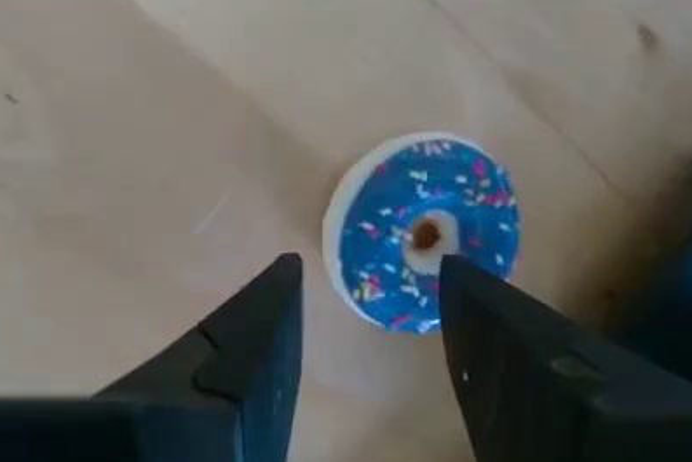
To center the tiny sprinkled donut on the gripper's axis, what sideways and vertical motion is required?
right by 1.1 centimetres, up by 0.5 centimetres
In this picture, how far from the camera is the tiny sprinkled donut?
12.9 centimetres
